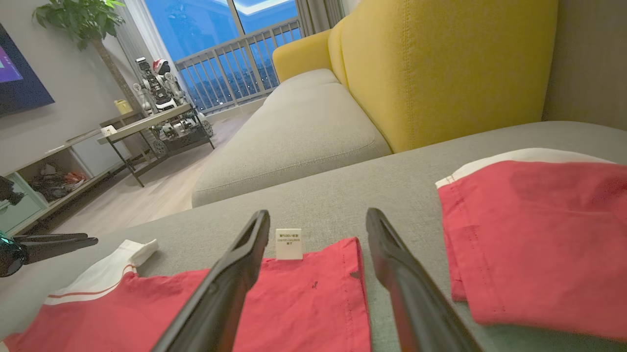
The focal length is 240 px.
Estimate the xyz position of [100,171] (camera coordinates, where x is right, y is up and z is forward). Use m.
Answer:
(-1.900, 0.029, 2.108)

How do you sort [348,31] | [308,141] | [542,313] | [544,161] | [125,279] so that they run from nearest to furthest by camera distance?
[542,313], [544,161], [125,279], [308,141], [348,31]

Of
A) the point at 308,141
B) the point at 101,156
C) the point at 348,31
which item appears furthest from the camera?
the point at 101,156

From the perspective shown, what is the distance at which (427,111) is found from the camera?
0.493 metres

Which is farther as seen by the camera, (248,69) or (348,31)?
(248,69)

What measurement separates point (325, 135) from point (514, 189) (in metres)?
0.498

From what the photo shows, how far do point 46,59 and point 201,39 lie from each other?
1.664 m

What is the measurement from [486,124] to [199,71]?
3.749 m

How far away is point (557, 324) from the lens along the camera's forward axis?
0.119m

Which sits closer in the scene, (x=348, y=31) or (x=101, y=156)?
(x=348, y=31)

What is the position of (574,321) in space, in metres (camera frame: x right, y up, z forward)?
(0.132, -0.075, 0.115)

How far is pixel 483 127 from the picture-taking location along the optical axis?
49.1 cm

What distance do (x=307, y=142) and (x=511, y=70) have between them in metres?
0.445

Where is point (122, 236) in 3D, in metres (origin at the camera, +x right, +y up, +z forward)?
(-0.369, -0.119, 0.458)

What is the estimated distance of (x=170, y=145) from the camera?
253.0cm

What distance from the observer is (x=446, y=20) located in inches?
16.14

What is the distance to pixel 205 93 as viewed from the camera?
351.2 centimetres

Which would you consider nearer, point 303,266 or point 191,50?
point 303,266

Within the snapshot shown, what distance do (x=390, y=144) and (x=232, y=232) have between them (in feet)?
1.466

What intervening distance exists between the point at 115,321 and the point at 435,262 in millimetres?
328

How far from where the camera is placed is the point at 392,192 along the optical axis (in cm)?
30.6

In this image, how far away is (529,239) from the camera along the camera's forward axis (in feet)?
0.496

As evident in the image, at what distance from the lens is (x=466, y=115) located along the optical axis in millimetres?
483
